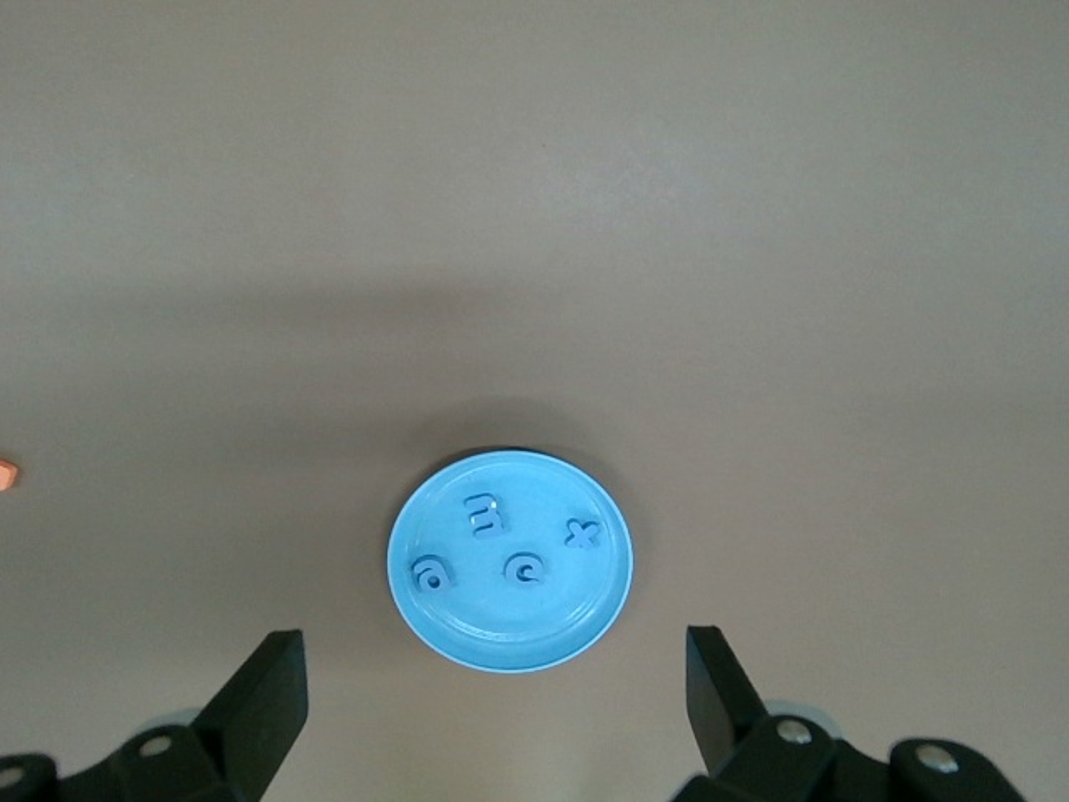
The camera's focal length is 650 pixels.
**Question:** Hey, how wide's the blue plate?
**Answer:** Approximately 19.7 centimetres.

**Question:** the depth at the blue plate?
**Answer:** Roughly 53.7 centimetres from the viewpoint.

